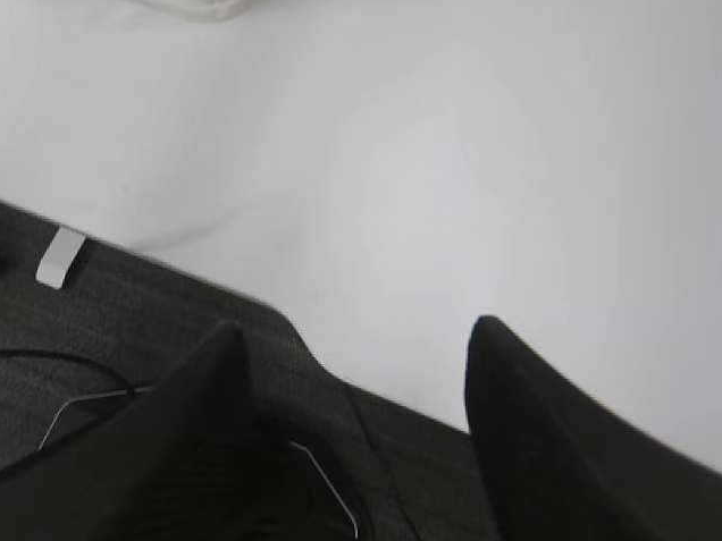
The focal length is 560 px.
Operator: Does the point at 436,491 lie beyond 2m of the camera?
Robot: Nope
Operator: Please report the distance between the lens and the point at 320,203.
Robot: 0.359m
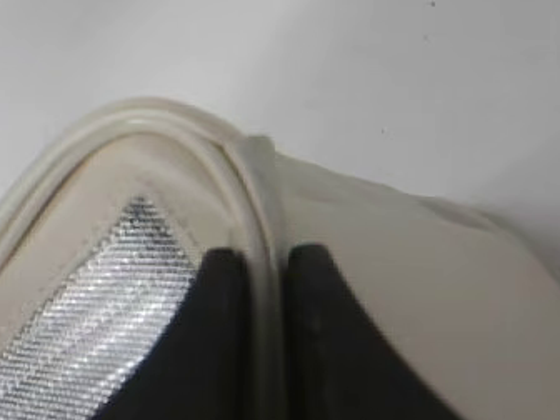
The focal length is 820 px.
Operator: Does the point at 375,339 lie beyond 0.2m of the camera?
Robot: Nope
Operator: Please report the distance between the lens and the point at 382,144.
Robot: 0.245m
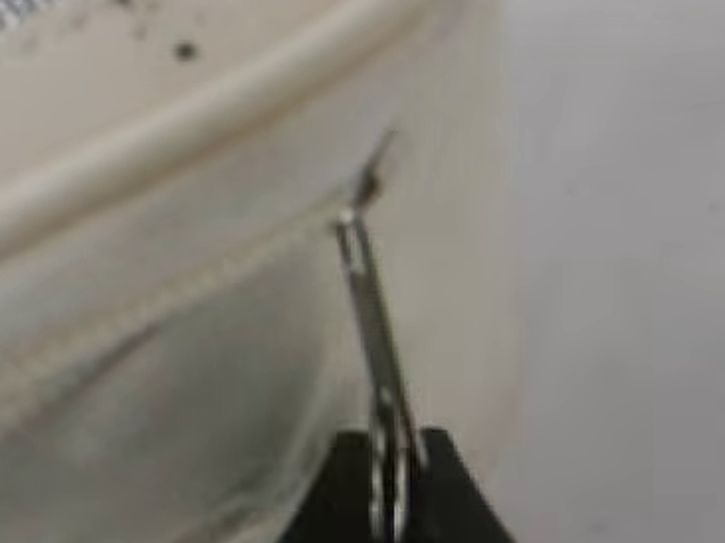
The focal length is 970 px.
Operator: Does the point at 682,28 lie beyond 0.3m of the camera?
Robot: Nope
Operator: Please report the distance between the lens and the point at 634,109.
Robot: 0.178m
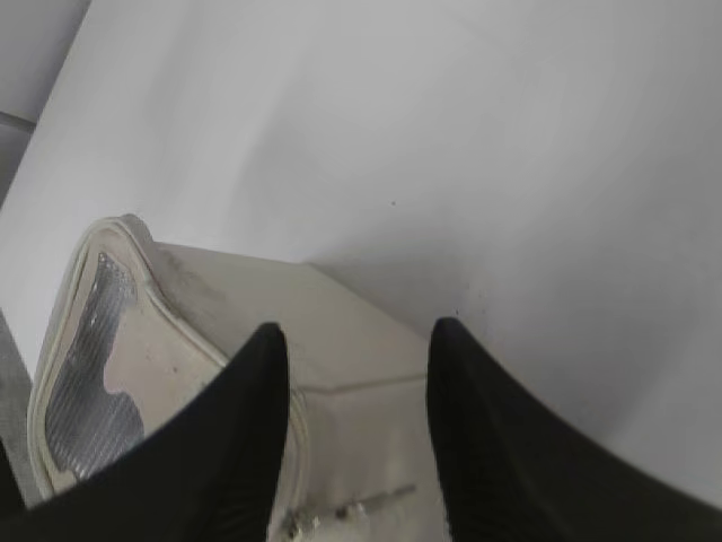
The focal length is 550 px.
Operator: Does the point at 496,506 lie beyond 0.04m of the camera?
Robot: Yep
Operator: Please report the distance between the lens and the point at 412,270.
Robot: 0.306m
